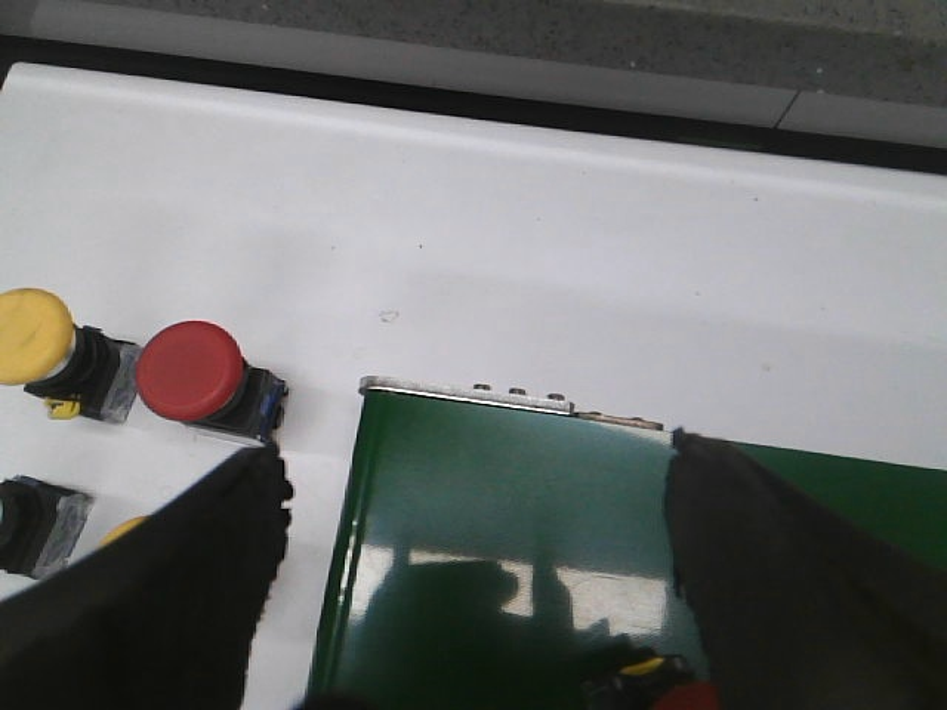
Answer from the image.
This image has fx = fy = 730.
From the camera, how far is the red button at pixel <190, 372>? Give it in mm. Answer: 264
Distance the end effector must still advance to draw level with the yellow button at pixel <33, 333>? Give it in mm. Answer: 156
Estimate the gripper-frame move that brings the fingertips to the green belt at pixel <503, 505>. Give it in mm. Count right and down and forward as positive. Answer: 12, 78, 122
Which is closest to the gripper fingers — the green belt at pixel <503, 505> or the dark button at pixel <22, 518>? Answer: green belt
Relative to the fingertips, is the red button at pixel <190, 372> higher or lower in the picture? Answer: Higher
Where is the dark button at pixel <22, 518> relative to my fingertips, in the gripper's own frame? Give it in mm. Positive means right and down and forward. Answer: -169, 95, 141
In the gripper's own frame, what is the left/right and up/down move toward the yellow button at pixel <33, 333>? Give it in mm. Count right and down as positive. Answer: -159, 25
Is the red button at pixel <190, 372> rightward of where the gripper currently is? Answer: Nope
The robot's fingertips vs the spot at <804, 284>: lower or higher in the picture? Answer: Lower
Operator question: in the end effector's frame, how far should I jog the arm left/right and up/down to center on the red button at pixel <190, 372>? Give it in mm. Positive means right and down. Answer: -100, 37
